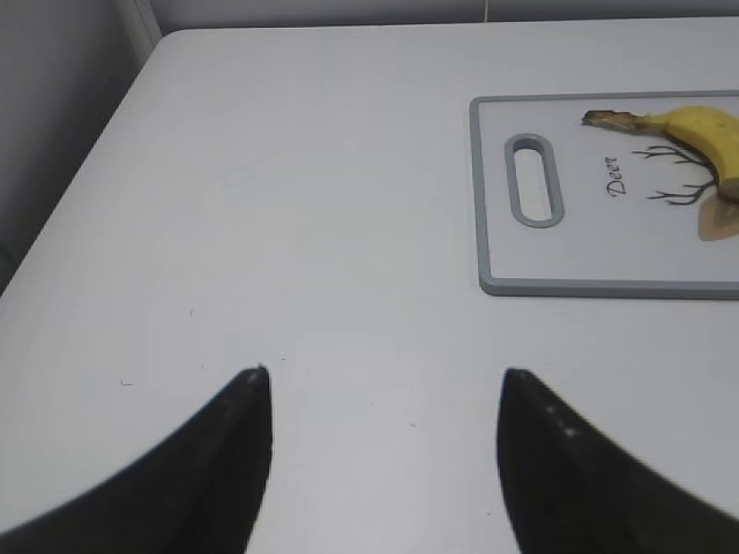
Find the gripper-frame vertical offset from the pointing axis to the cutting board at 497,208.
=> The up/down offset of the cutting board at 497,208 from the tool axis, in the tool frame, is 51 mm down.
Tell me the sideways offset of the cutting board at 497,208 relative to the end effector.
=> Measured left/right from the fingertips, the cutting board at 497,208 sits 98 mm right.
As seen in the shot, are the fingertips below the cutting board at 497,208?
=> Yes.
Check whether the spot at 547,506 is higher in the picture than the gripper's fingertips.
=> No.
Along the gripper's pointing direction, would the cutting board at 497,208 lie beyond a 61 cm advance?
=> no
